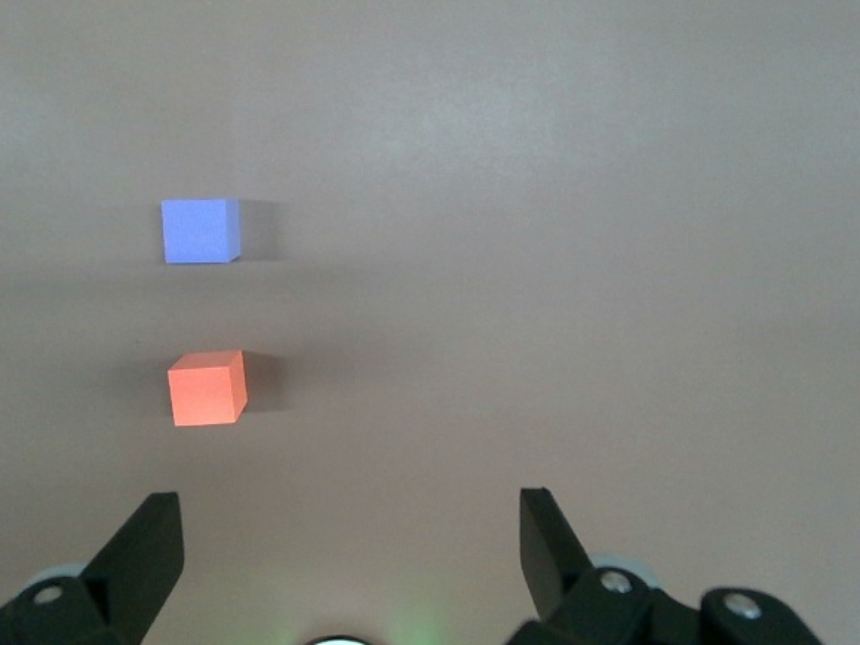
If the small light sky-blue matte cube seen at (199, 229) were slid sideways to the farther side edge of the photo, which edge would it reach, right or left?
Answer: right
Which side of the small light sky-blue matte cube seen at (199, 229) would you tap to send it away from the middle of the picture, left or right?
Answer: right
